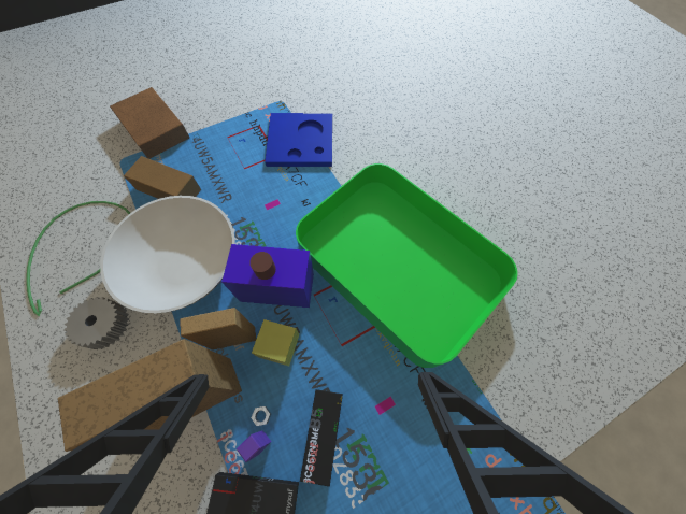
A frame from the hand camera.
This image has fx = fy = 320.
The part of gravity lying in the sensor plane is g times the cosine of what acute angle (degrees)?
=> 65°
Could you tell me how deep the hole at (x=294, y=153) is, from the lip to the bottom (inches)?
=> 0.2 inches
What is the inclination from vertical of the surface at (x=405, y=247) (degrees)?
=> 90°
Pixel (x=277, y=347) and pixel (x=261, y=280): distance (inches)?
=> 2.7 inches
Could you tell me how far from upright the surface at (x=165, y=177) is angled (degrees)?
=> 90°
